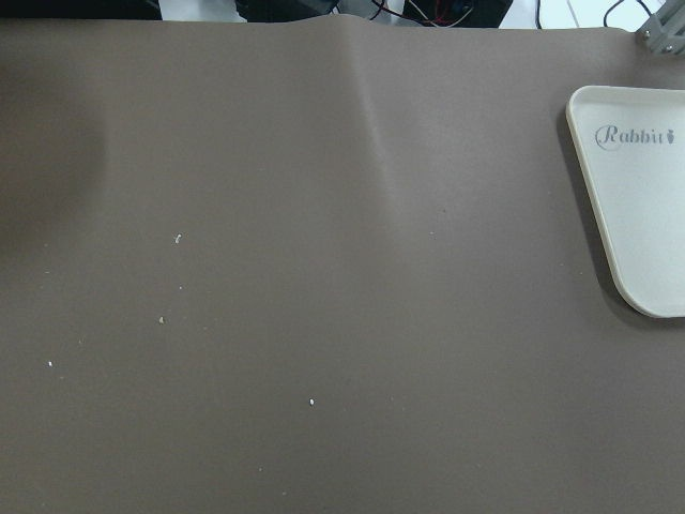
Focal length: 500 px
**Question:** What is the distance between the camera and the spot at pixel (298, 61) (mm)? No need to be exact. Say it as you would aloud.
**Answer:** four hundred twenty-eight millimetres

**Question:** camera to the spot at pixel (343, 312) distance pls
Report lengths in mm. No need to be exact. Say it as you would aloud.
**Answer:** three hundred fifty-five millimetres

**Question:** Checking: how far is the spot at pixel (155, 331) from my camera right now (mm)? No need to be exact. Say it as you would aloud.
**Answer:** three hundred twenty-eight millimetres

**Question:** what depth is the spot at pixel (232, 366) at
Report lengths in mm. No need to be exact. Say it as you would aloud.
**Answer:** three hundred twenty-nine millimetres

**Question:** What distance is the spot at pixel (286, 489) from the camera at (mm)? No need to be exact. Say it as you would aloud.
**Answer:** three hundred seven millimetres

**Question:** ok so the spot at pixel (184, 354) and the spot at pixel (305, 151), which one is further away from the camera in this shot
**Answer:** the spot at pixel (305, 151)

